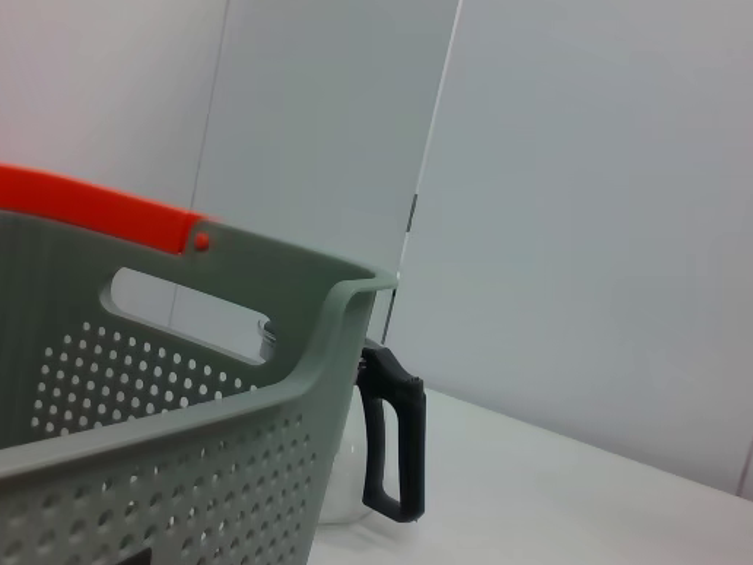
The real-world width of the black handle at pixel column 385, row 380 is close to 3.9 centimeters.
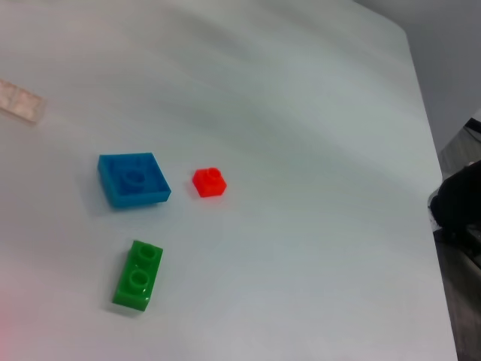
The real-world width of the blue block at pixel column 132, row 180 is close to 3.4 centimeters.
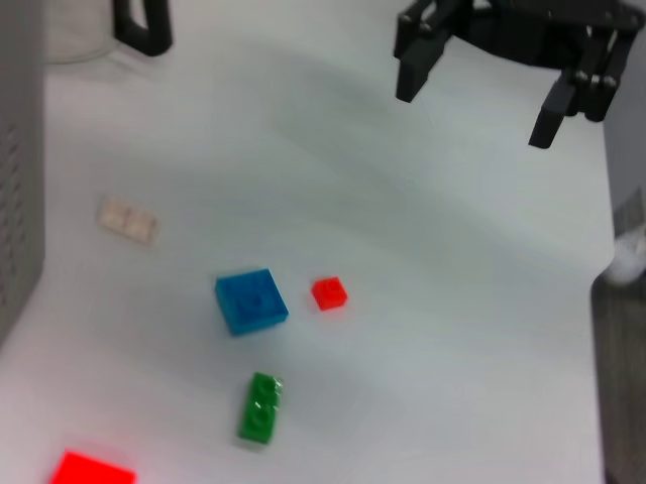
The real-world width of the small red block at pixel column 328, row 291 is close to 1.8 centimeters.
